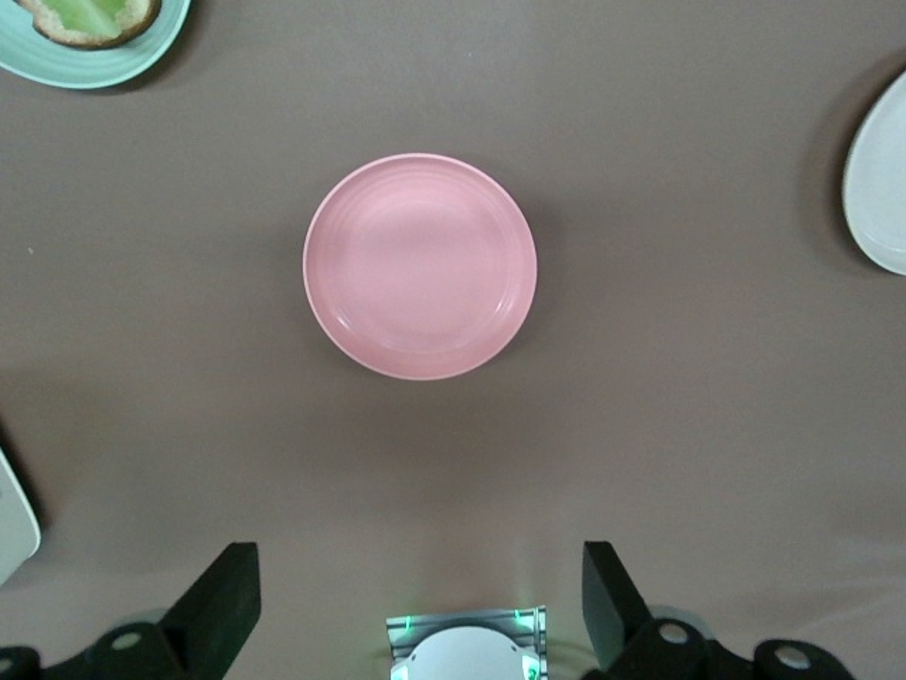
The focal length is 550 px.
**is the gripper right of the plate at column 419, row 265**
Yes

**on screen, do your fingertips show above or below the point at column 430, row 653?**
The fingertips appear above the point at column 430, row 653 in the photo.

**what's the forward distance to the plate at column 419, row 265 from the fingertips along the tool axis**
Roughly 333 mm ahead of the tips.

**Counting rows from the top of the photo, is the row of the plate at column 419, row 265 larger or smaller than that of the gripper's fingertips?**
The row number is smaller for the plate at column 419, row 265.

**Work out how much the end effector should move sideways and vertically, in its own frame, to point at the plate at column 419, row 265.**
Move 24 mm left and 105 mm up.

